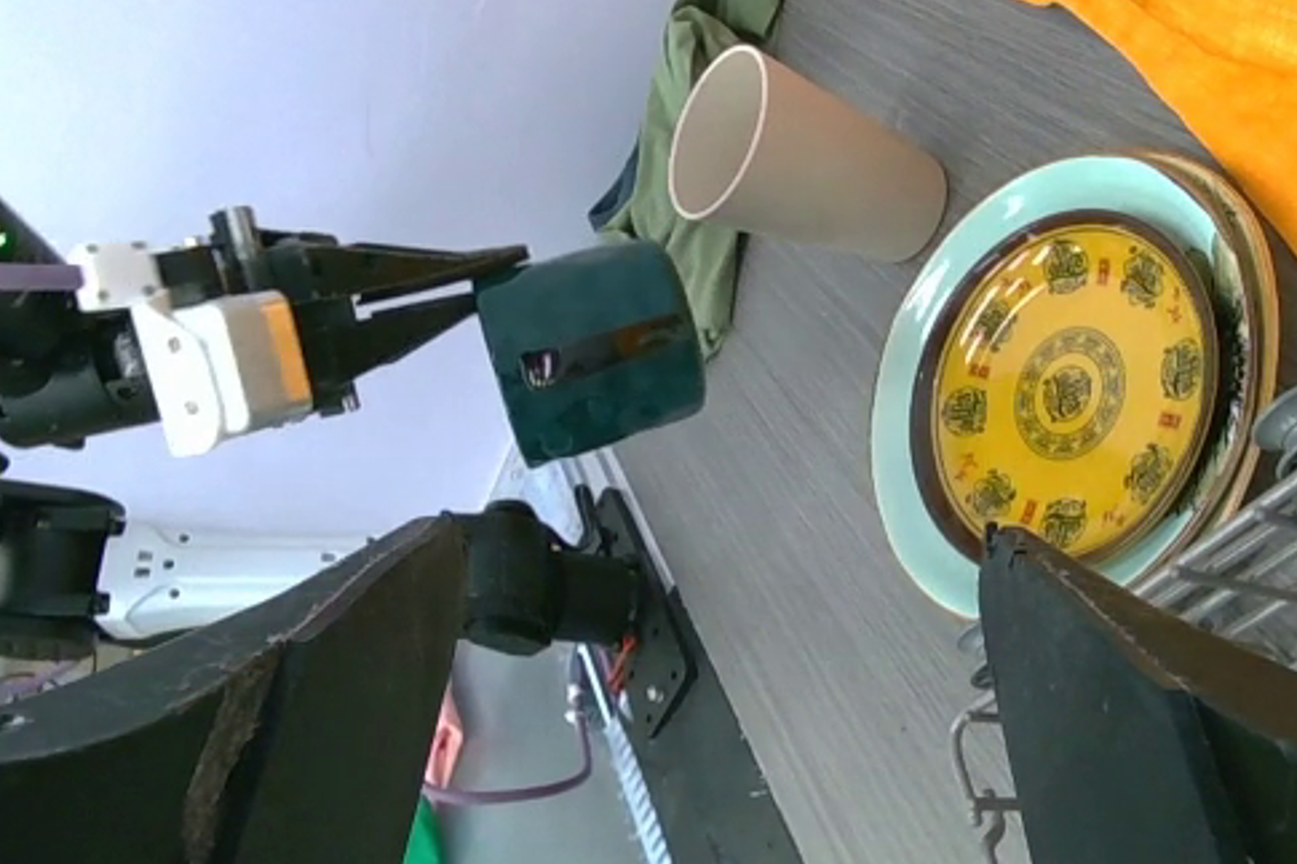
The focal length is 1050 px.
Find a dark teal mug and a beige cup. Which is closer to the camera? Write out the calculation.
Dark teal mug: at (589, 327), depth ≈ 42.6 cm
Beige cup: at (774, 159), depth ≈ 48.3 cm
Compare the depths: 42.6 < 48.3
Closer to the camera: dark teal mug
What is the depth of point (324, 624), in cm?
10.0
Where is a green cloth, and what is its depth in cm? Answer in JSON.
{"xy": [726, 6], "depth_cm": 74.1}
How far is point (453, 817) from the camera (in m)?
0.958
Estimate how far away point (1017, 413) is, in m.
0.447
